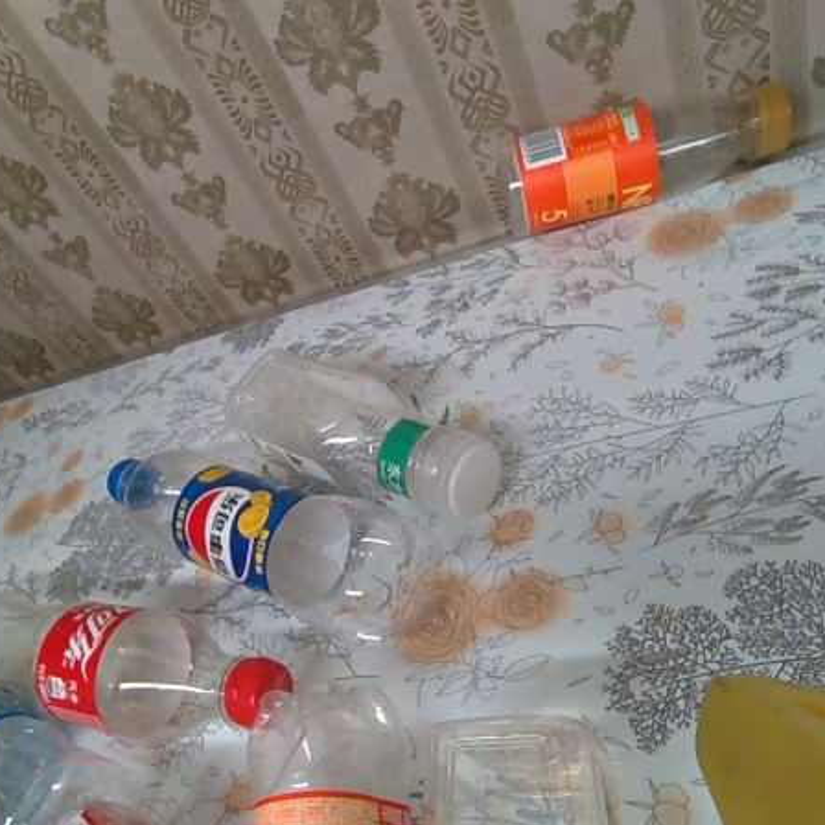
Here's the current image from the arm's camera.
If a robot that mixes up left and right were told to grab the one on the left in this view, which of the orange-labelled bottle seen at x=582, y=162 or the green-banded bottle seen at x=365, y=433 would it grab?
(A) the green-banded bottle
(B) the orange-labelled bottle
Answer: B
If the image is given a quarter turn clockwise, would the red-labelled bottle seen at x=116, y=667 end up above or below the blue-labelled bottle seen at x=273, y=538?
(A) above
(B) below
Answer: A
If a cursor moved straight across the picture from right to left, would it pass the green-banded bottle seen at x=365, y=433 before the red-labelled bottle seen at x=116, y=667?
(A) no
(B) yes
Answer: B
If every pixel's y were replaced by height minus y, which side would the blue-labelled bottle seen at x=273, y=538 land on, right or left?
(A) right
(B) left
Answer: B
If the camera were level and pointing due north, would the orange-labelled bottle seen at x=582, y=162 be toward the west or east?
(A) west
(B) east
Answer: B
